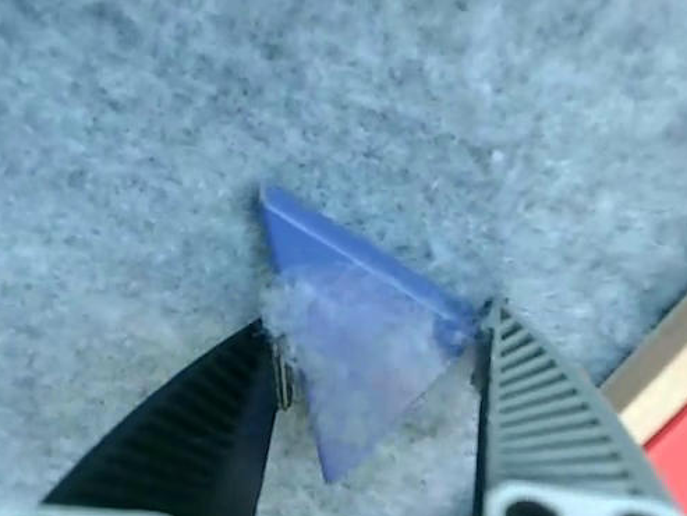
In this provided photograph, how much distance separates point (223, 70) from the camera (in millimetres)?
95

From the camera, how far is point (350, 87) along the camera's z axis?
0.315ft

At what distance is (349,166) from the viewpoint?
0.336 feet

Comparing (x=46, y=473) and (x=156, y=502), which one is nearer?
(x=156, y=502)

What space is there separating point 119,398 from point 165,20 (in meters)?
0.075

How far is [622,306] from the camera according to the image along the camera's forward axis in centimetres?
11.6

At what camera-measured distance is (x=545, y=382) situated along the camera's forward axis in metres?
0.099

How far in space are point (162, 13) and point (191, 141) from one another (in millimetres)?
20

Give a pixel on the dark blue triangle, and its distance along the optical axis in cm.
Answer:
(349, 283), 10.6 cm

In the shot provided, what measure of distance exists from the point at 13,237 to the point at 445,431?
0.295ft

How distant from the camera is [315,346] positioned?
0.110m

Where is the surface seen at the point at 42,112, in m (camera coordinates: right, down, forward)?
(-0.048, -0.023, 0.098)

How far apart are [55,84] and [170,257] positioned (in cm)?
3.4

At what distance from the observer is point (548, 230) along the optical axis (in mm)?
108

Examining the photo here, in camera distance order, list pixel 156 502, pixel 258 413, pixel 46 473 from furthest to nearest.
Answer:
pixel 46 473, pixel 258 413, pixel 156 502

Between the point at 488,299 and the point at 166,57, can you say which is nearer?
the point at 166,57

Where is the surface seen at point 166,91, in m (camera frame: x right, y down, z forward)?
(-0.027, -0.026, 0.096)

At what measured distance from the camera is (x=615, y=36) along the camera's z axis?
9.2cm
